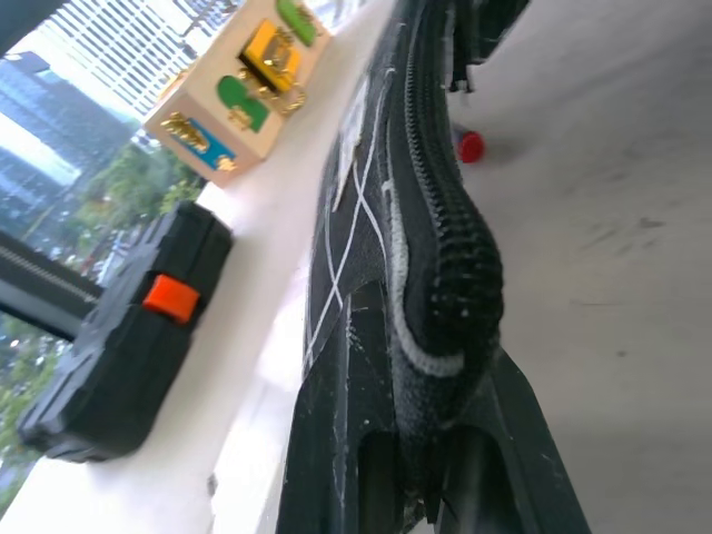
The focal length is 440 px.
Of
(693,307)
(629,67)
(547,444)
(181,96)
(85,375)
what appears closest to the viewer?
(547,444)

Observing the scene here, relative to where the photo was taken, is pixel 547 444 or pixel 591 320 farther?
pixel 591 320

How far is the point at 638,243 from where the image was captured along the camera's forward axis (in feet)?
0.460

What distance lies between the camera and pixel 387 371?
2.60 inches

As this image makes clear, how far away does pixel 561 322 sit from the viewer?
0.143m

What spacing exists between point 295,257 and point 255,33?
341 millimetres

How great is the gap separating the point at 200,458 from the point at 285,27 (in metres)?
0.509

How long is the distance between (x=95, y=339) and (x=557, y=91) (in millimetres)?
342

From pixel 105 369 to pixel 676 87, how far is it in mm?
343

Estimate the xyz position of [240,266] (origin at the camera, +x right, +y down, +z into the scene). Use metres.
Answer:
(-0.098, -0.003, 0.374)

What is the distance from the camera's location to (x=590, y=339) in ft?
0.434

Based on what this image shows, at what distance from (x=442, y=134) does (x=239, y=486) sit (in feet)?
0.638

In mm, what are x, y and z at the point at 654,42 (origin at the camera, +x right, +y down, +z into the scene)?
(127, -97, 188)

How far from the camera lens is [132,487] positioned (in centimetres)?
27.8

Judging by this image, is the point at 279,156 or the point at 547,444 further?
the point at 279,156

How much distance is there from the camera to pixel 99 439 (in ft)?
0.952

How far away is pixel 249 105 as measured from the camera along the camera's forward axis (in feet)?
1.599

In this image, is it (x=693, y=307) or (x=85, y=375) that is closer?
(x=693, y=307)

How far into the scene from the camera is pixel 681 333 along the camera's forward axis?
0.381 feet

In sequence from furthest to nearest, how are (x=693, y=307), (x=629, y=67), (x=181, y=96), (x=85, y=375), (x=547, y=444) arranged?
(x=181, y=96), (x=85, y=375), (x=629, y=67), (x=693, y=307), (x=547, y=444)

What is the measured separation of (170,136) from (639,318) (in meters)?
0.495

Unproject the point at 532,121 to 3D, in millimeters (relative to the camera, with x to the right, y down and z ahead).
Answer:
(85, -72, 214)

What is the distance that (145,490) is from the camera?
26.6 cm
